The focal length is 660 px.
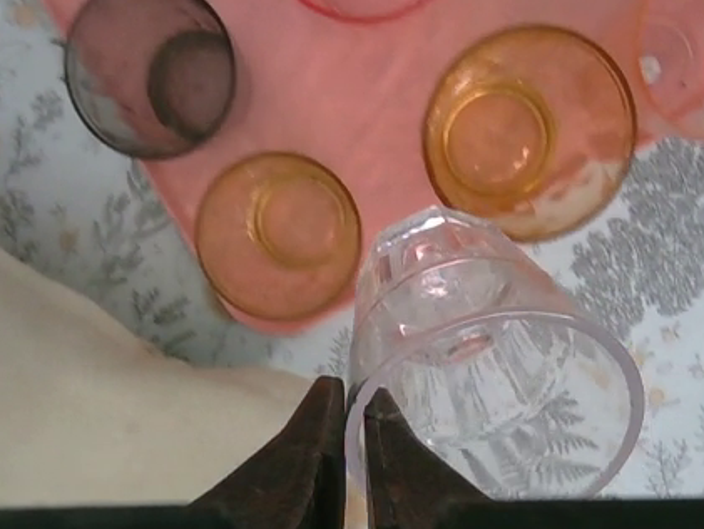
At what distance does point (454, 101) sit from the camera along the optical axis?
34.5 centimetres

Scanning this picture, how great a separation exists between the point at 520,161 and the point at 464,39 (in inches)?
2.70

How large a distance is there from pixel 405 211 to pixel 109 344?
16.6 cm

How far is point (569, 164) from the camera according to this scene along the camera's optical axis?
1.137 ft

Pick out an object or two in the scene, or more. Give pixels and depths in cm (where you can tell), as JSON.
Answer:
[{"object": "tray", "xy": [280, 69], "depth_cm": 34.9}, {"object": "grey glass", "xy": [149, 66]}, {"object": "small orange glass", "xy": [276, 233]}, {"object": "clear glass", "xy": [489, 360]}, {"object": "large orange glass", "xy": [529, 128]}]

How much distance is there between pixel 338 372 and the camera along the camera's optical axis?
0.38 m

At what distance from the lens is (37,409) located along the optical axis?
0.26 metres

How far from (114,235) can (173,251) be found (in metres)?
0.04

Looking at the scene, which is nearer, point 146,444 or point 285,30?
point 146,444

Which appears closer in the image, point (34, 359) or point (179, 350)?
point (34, 359)

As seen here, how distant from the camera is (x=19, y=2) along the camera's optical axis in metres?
0.35

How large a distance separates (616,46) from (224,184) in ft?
0.70

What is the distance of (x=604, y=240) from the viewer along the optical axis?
1.172 feet

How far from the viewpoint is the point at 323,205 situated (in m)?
0.36

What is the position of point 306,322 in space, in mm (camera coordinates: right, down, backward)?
(-25, 33, -368)

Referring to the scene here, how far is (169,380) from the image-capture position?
280 millimetres

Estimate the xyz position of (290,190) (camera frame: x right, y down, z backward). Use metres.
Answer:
(-0.034, -0.040, -0.359)

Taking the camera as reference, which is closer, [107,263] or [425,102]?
[425,102]
